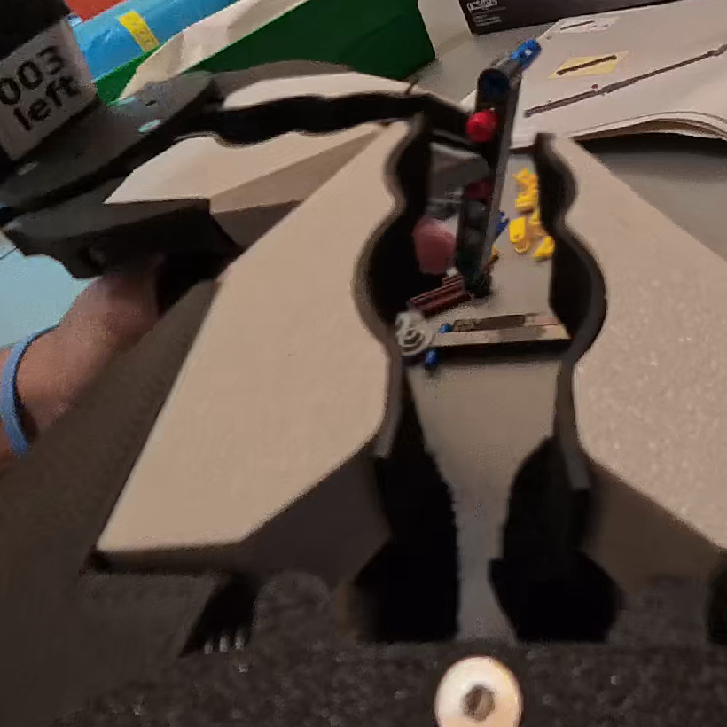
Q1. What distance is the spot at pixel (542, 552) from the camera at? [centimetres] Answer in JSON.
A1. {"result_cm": 22.2}

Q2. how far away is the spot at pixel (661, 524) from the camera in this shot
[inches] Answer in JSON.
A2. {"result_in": 2.6}

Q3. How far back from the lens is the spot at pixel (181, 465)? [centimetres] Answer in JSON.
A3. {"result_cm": 7.9}

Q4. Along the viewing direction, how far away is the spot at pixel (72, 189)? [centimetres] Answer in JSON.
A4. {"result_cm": 20.4}

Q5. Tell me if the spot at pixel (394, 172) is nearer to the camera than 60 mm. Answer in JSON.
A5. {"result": false}

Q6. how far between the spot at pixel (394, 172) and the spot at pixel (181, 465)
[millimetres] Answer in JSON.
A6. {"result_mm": 58}

